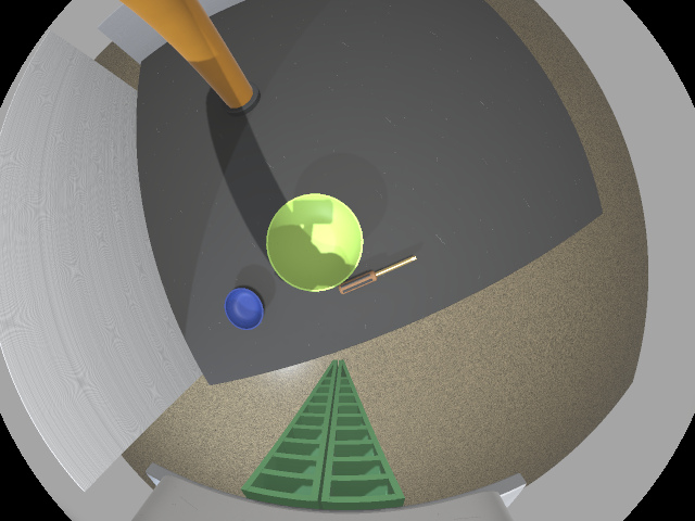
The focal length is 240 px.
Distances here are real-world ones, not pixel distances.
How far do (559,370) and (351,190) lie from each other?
2669mm

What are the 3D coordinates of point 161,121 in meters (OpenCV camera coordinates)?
(-0.496, -0.372, 0.411)

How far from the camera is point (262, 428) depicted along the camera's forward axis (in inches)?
57.40

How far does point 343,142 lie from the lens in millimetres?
429

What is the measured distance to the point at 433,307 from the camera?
454 millimetres

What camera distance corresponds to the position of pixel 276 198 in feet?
1.423

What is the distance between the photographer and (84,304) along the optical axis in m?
0.267

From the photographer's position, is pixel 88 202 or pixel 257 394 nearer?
pixel 88 202

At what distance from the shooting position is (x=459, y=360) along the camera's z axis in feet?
4.736

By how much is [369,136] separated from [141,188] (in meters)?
0.576

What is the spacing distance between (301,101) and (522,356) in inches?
85.94

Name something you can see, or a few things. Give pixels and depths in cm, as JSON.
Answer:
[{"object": "screwdriver", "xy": [369, 277], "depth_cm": 42.6}, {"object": "bowl", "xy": [314, 242], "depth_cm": 43.7}]

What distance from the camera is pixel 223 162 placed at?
0.426m

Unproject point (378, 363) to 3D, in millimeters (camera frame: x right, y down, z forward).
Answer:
(201, 668, 1430)

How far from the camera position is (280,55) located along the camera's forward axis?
0.408 metres

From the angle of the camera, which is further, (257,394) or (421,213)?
(257,394)

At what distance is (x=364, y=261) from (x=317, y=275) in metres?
0.091

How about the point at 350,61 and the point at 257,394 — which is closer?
the point at 350,61
